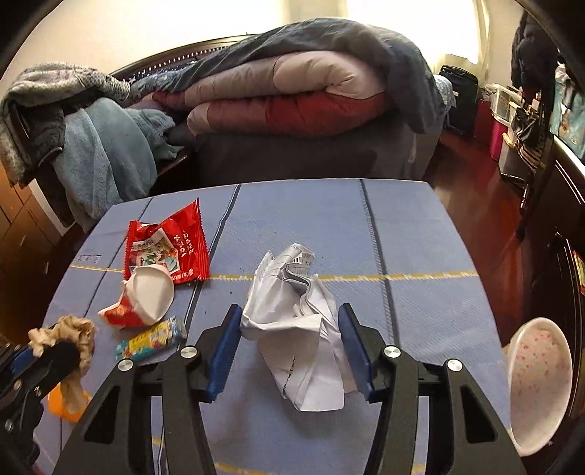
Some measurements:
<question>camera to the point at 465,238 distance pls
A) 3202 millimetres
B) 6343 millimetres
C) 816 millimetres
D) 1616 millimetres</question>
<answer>C</answer>
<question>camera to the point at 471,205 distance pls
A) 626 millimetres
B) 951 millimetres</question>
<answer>B</answer>
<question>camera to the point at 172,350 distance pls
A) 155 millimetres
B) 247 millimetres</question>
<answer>A</answer>
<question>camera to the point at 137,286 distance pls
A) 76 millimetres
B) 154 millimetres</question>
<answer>B</answer>
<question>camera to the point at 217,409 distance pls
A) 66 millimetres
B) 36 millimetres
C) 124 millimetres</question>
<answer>C</answer>
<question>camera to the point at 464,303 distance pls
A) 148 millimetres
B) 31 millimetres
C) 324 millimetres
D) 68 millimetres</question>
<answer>A</answer>
